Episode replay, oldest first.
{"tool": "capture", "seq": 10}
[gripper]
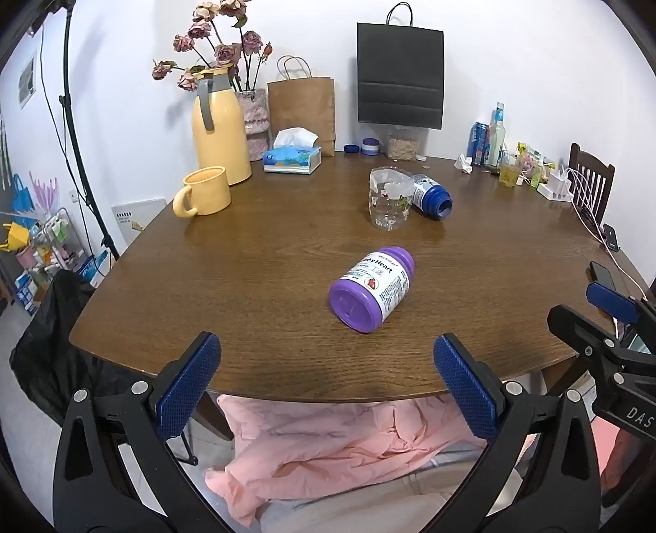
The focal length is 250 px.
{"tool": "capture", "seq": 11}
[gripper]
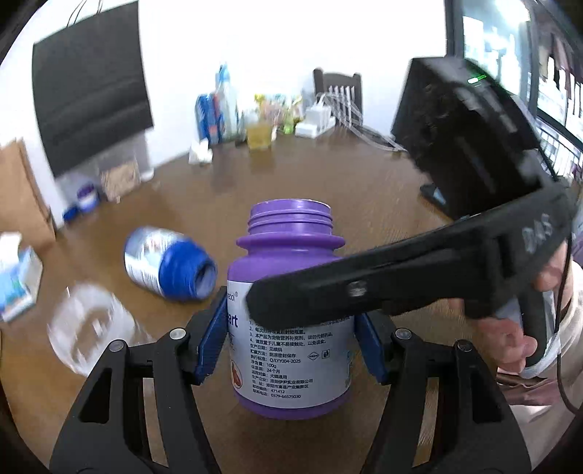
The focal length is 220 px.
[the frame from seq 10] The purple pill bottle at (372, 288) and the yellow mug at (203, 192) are 390 mm apart.
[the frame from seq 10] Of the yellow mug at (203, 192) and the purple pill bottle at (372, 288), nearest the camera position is the purple pill bottle.
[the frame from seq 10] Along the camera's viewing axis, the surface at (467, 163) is 668 mm out.
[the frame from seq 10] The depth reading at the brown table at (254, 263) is 356 mm.
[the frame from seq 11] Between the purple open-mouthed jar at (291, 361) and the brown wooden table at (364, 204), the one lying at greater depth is the brown wooden table.
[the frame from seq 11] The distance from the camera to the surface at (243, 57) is 576 mm.
